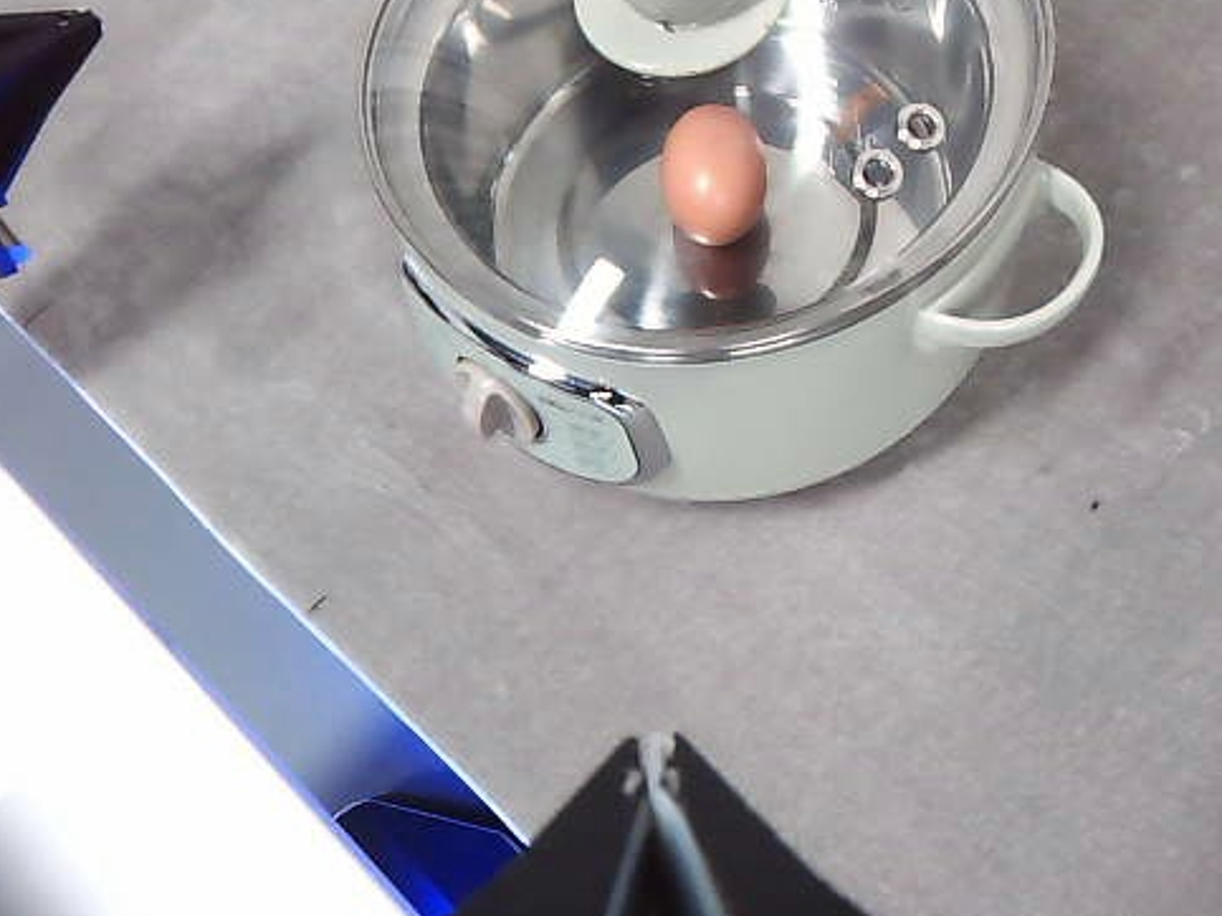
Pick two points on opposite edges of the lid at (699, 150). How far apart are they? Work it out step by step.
Real size ≈ 22.8 cm
Edges: (368, 150), (1028, 150)
Apparent size = 1028 - 368 = 660 px
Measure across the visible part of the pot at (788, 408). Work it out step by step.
Real size ≈ 23.7 cm
Edges: (393, 222), (1104, 222)
Apparent size = 1104 - 393 = 711 px
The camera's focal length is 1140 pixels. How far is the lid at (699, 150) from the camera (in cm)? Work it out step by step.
Depth = focal length × real size / apparent size = 1140 × 22.8 / 660 = 39.4 cm
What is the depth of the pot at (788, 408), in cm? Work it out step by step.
Depth = focal length × real size / apparent size = 1140 × 23.7 / 711 = 38.0 cm
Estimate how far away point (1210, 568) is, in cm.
45.2
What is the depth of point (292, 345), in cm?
54.2
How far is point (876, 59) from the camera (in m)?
0.453
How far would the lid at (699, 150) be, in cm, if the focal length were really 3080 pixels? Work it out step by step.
Depth = focal length × real size / apparent size = 3080 × 22.8 / 660 = 106.4 cm
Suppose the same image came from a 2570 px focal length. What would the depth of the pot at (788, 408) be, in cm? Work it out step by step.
Depth = focal length × real size / apparent size = 2570 × 23.7 / 711 = 85.7 cm
